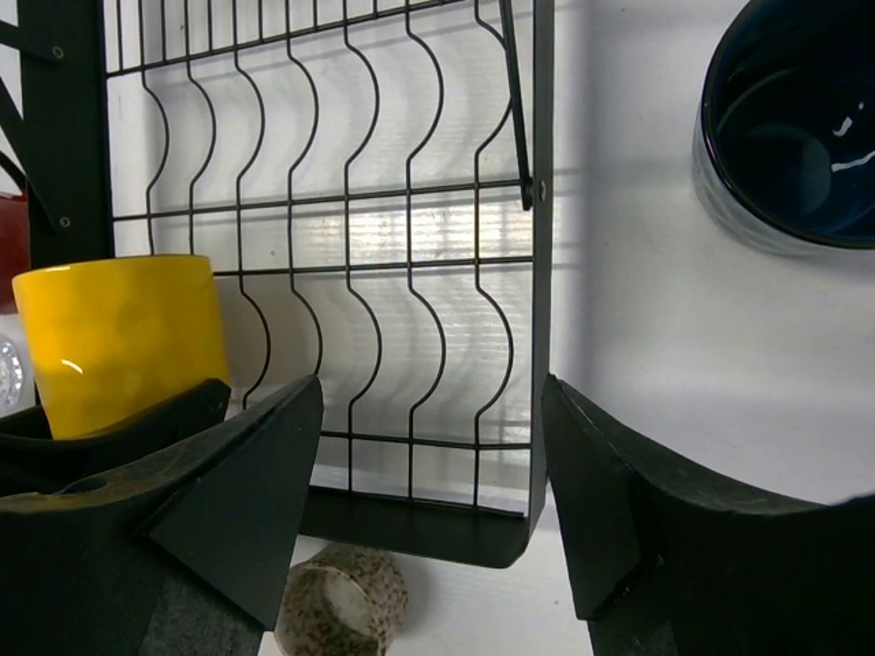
the red mug left-right relation to gripper:
left
the low speckled cup located at column 345, row 600 fingertip range (cm):
23.3
lateral correction for the yellow cup located at column 123, row 331 (cm; use signs: + is right):
-14.0
